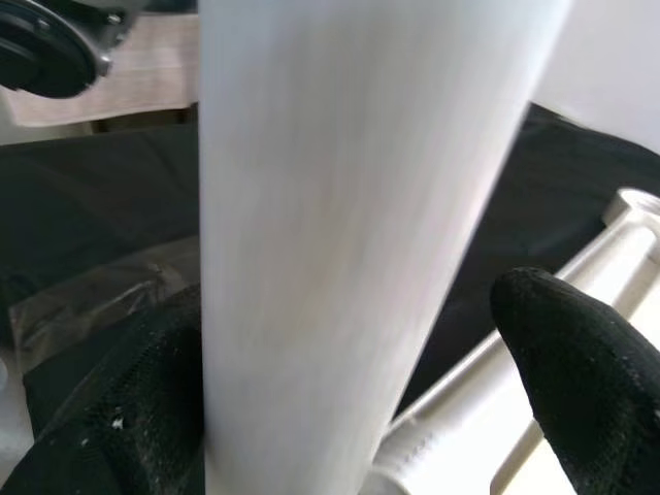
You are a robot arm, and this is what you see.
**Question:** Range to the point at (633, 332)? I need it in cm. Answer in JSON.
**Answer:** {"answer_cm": 6.9}

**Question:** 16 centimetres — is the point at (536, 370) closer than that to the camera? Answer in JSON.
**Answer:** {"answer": true}

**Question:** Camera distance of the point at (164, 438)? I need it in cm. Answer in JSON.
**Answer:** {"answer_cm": 6.6}

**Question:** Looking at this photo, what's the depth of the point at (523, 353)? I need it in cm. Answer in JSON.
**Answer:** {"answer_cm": 8.4}

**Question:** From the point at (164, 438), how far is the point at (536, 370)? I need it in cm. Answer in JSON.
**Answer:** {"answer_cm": 6.8}

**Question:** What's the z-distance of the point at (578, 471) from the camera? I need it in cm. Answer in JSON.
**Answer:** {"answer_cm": 6.8}

